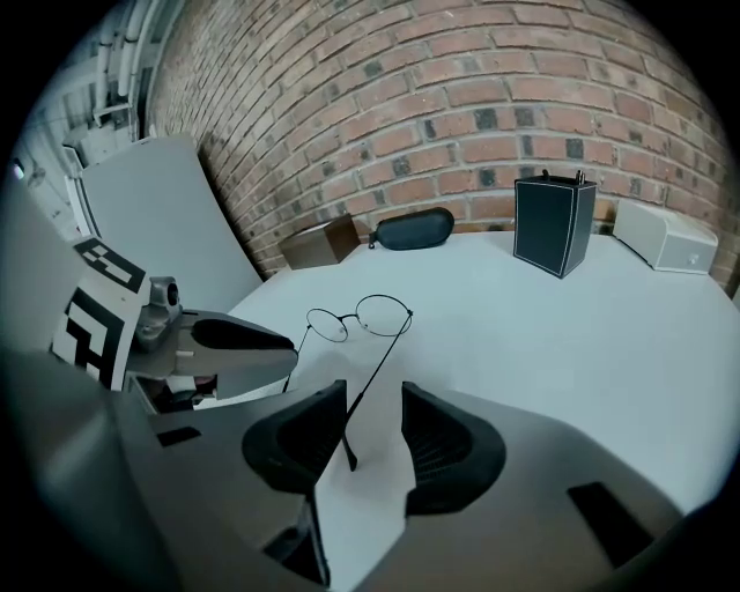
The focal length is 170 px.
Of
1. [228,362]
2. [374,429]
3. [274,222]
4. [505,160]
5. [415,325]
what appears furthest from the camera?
[274,222]

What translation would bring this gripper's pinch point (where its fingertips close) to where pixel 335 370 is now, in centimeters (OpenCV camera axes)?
(-3.4, 2.7, 7.3)

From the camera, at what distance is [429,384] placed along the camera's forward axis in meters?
0.137

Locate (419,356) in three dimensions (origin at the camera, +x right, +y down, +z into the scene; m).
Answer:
(0.045, 0.058, 0.162)

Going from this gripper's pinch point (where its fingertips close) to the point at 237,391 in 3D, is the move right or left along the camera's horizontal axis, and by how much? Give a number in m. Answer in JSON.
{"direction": "left", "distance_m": 0.095}

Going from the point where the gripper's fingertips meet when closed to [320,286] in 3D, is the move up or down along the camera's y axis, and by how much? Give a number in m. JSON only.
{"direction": "up", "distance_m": 0.076}

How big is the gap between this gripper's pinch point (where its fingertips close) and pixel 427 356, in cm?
7.9

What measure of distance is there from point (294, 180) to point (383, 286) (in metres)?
0.461

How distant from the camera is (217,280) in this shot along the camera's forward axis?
59.2cm

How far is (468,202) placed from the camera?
1.072ft

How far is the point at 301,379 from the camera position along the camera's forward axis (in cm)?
18.1

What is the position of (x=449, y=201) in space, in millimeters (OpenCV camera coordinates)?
(169, -213, 344)

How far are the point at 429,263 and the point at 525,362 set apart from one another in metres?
0.216

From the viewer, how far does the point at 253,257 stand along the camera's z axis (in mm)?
817

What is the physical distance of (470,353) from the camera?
14.6cm

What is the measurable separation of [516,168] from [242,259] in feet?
3.266

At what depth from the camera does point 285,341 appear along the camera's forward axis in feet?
0.511

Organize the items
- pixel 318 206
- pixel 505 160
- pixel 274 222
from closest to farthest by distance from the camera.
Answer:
1. pixel 505 160
2. pixel 318 206
3. pixel 274 222

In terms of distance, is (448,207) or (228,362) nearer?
(228,362)

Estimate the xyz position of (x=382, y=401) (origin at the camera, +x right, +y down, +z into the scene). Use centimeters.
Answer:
(0.8, 9.1, 13.8)

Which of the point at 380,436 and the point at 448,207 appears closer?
the point at 380,436

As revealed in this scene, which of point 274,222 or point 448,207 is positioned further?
point 274,222

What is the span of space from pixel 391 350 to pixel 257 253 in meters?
0.901

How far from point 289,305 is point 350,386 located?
0.791ft

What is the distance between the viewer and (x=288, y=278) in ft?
1.566

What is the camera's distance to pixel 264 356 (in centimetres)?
12.2

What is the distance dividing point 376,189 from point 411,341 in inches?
14.94
